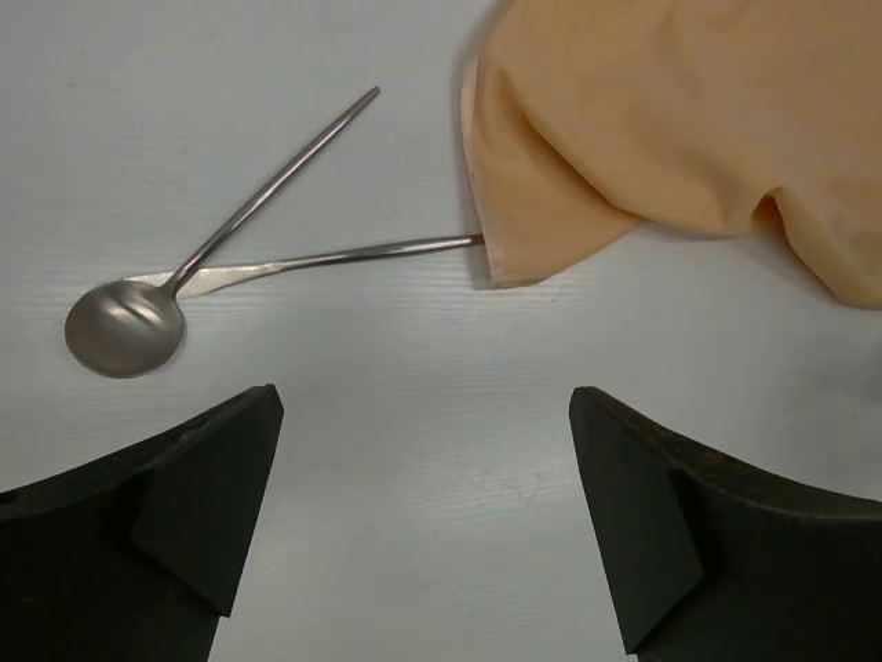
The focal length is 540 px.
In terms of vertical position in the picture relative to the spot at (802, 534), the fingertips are further up.
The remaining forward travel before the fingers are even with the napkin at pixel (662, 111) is 25.7 cm.
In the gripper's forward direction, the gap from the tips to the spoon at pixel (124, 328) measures 8.7 cm.
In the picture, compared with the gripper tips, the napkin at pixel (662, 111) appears higher.
